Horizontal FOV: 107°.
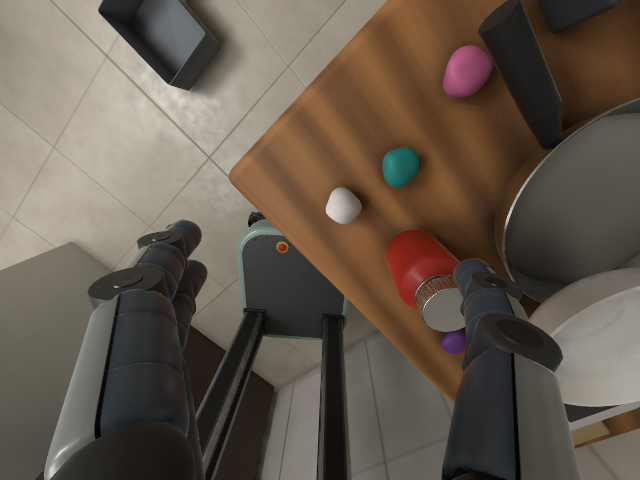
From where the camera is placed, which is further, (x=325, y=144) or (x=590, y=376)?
(x=590, y=376)

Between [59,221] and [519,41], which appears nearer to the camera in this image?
[519,41]

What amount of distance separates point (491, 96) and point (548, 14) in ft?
0.19

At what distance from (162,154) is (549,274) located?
1319mm

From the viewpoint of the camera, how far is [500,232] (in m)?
0.23

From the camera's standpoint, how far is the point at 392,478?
848 mm

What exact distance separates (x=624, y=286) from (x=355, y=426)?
1.22 m

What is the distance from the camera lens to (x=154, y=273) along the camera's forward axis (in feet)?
0.24

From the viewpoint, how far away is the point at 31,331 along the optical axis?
3.120 ft

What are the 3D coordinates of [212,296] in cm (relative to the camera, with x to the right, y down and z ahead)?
(-61.6, 32.4, 137.0)

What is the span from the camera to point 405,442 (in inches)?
35.46

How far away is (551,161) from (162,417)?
1.057 ft

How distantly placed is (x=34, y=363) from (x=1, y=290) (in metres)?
0.33

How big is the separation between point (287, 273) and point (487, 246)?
79.5 cm

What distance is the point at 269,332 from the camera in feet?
3.65

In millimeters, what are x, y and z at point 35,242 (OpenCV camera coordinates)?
(-1522, 13, 1279)

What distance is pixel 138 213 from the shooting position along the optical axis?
3.891ft

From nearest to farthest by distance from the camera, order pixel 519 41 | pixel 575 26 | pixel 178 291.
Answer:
pixel 178 291 → pixel 519 41 → pixel 575 26

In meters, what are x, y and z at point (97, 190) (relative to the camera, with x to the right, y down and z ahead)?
(-1.069, -0.238, 1.148)

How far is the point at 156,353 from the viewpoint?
49 mm

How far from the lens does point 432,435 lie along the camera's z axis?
0.86 metres

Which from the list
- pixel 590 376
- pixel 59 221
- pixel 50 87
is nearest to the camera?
pixel 590 376
